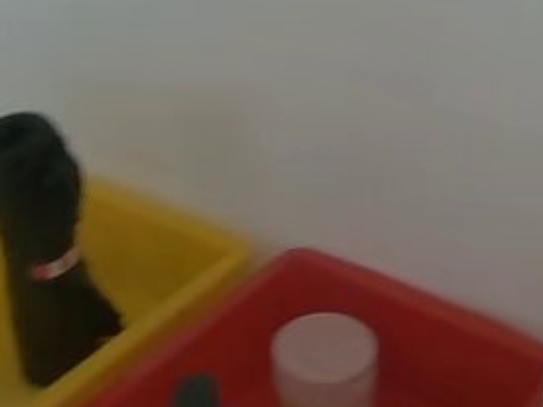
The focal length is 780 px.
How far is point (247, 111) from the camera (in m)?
0.461
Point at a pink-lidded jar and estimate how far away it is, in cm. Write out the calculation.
Location: (322, 352)
Endpoints: (281, 400), (374, 400)
Size in pixels = 374 − 281 = 93 px
Actual size ≈ 4.5 cm
Distance = focal length × actual size ÷ size in pixels = 780 × 4.5 ÷ 93 = 37.7 cm
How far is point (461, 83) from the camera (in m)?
0.383
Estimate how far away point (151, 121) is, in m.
0.504
